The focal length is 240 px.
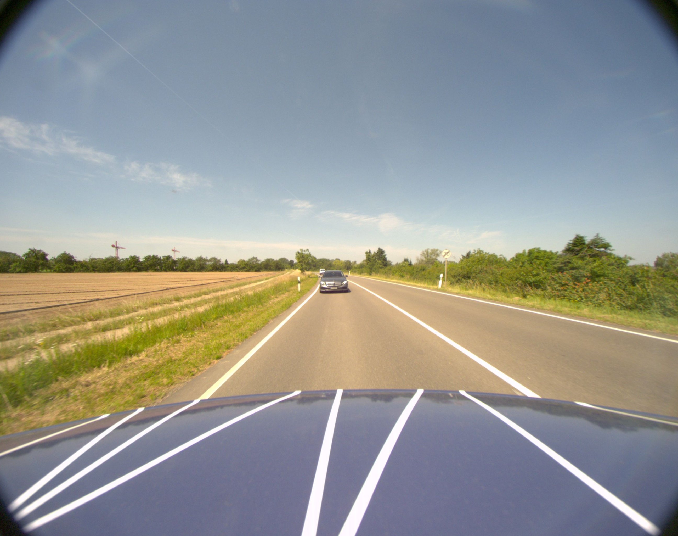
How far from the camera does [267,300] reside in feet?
44.7

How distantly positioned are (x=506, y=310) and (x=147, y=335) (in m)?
11.1

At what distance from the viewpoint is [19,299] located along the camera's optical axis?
47.3 ft

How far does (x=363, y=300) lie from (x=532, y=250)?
5998cm

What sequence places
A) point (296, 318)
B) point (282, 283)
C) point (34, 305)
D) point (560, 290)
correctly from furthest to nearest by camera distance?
1. point (282, 283)
2. point (34, 305)
3. point (560, 290)
4. point (296, 318)

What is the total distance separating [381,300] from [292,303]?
451cm

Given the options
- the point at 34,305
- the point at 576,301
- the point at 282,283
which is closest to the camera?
the point at 576,301

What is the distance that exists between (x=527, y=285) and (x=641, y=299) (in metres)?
4.55

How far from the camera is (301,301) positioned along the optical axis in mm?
12673

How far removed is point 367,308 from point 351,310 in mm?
697

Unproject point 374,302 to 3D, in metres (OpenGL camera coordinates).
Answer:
(1.67, -1.52, -11.52)

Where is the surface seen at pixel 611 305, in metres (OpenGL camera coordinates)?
(10.27, -1.32, -9.01)

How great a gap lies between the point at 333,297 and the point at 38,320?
11482 mm

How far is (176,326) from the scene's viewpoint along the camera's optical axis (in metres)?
6.69

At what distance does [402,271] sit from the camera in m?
38.3

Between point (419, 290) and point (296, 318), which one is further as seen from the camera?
point (419, 290)

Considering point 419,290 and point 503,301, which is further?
point 419,290

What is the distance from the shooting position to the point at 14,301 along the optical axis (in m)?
13.6

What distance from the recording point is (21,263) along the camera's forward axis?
216 ft

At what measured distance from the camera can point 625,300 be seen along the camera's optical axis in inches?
339

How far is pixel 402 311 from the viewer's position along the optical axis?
9.01m

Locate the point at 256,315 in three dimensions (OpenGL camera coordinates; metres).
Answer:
(-3.26, -1.74, -9.27)
